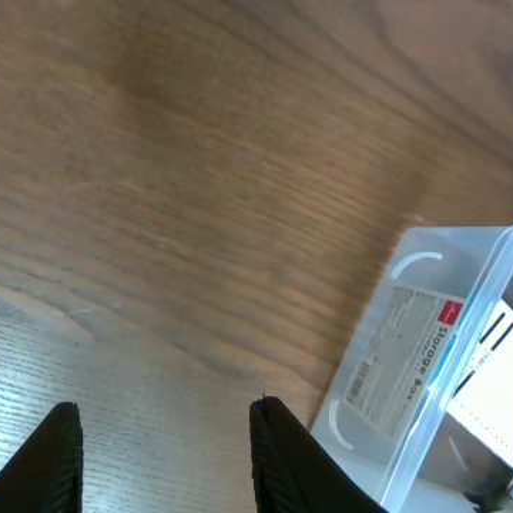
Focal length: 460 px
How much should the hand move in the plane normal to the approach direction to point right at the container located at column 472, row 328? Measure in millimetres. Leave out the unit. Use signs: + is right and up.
(128, -47)
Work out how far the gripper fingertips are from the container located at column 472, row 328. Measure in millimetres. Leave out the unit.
170
